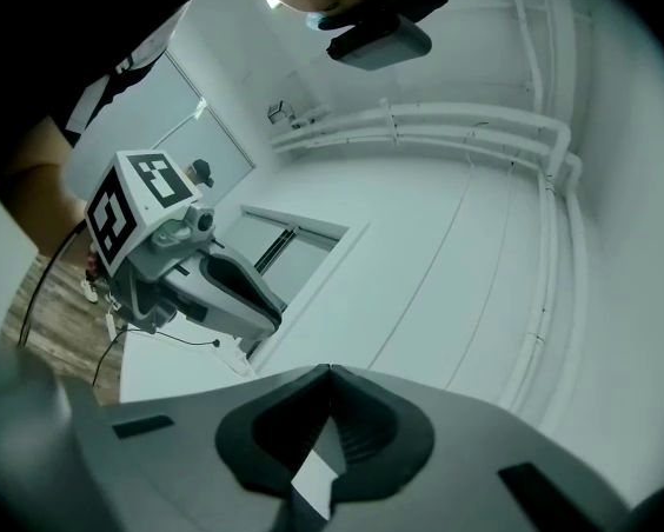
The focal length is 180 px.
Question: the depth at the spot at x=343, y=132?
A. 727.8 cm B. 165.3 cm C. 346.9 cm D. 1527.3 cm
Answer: B

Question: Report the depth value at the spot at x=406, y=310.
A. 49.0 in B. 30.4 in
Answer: B

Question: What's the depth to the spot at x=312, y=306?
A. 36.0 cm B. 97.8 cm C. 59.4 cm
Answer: B

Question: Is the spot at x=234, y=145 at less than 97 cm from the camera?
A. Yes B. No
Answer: B

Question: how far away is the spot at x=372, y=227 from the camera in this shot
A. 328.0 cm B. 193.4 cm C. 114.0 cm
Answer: C

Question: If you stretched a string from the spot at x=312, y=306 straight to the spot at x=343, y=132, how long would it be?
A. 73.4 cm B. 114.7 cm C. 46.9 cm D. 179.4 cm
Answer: D

